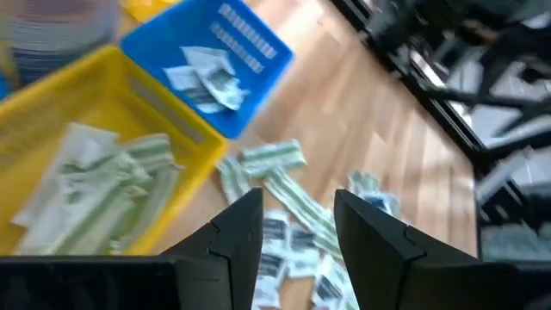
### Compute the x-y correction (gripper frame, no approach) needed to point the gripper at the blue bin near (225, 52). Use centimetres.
Left by 7.2 cm, then up by 6.0 cm

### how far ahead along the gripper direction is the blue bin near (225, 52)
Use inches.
10.0 in

